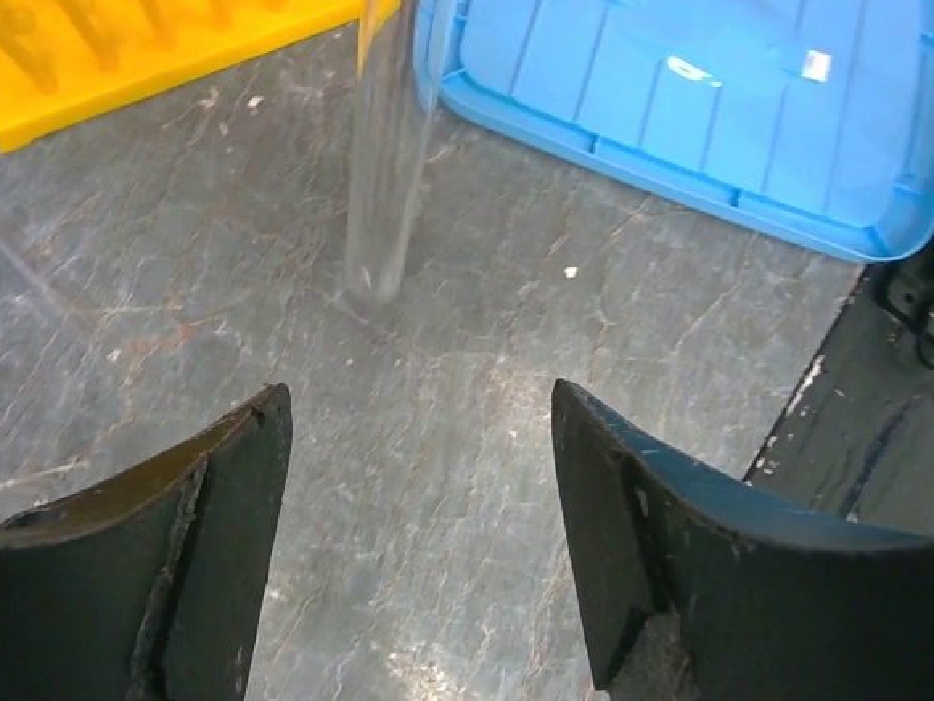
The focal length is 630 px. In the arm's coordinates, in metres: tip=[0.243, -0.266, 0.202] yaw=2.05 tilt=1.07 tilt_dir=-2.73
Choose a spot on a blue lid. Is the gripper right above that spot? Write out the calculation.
Blue lid: at (743, 76)
Spot straight below the gripper: (383, 429)
Error right in the picture ≈ 0.223 m
Error up in the picture ≈ 0.217 m
Picture right, in the arm's axes = (cos(yaw), sin(yaw)) = (cos(2.05), sin(2.05)) = (-0.461, 0.887)
Picture up, in the arm's axes = (-sin(yaw), cos(yaw)) = (-0.887, -0.461)
Move = error right × picture right + error up × picture up = 0.223 × (-0.461, 0.887) + 0.217 × (-0.887, -0.461) = (-0.295, 0.098) m
New position = tip + move = (0.243, -0.266) + (-0.295, 0.098) = (-0.052, -0.168) m
Length of the move = √((-0.295)² + 0.098²) = 0.311 m
Lined up (within 0.02 m)? 0.311 ≥ 0.02, so no
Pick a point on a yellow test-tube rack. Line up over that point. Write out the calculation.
Yellow test-tube rack: at (71, 45)
Spot straight below the gripper: (383, 429)
Error right in the picture ≈ -0.167 m
Error up in the picture ≈ 0.199 m
Picture right, in the arm's axes = (cos(yaw), sin(yaw)) = (cos(2.05), sin(2.05)) = (-0.461, 0.887)
Picture up, in the arm's axes = (-sin(yaw), cos(yaw)) = (-0.887, -0.461)
Move = error right × picture right + error up × picture up = -0.167 × (-0.461, 0.887) + 0.199 × (-0.887, -0.461) = (-0.100, -0.240) m
New position = tip + move = (0.243, -0.266) + (-0.100, -0.240) = (0.143, -0.506) m
Length of the move = √((-0.100)² + (-0.240)²) = 0.260 m
Lined up already (within 0.02 m)? 0.260 ≥ 0.02, so no
